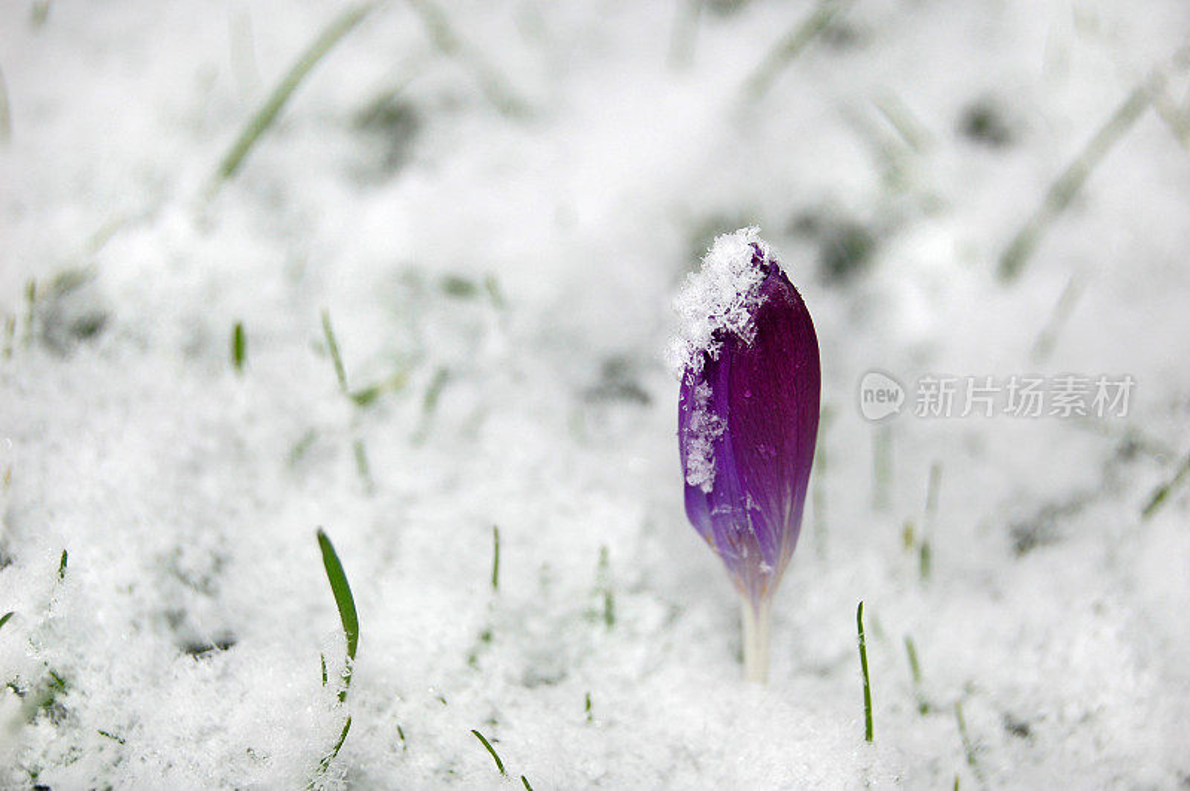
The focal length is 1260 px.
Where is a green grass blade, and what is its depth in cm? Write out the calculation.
Position in the image: (341, 598)
Opposite edges: (320, 530), (345, 692)
Size in the image = √((345 - 320)² + (692 - 530)²) = 164 px
Physical size ≈ 1.7 cm
Depth = focal length · physical size / size in the image = 1260 · 1.7 / 164 = 13.1 cm
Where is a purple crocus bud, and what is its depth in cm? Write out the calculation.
Position in the image: (745, 420)
Opposite edges: (741, 232), (754, 678)
Size in the image = √((754 - 741)² + (678 - 232)²) = 446 px
Physical size ≈ 4.5 cm
Depth = focal length · physical size / size in the image = 1260 · 4.5 / 446 = 12.7 cm
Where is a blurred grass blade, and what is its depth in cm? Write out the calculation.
Position in the image: (1073, 182)
Opposite edges: (1000, 278), (1152, 81)
Size in the image = √((1152 - 1000)² + (278 - 81)²) = 249 px
Physical size ≈ 3.9 cm
Depth = focal length · physical size / size in the image = 1260 · 3.9 / 249 = 19.7 cm
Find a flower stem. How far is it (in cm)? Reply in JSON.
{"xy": [756, 638], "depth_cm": 14.3}
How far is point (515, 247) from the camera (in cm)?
19.4
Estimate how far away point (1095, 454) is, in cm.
16.9
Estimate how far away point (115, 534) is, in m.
0.147
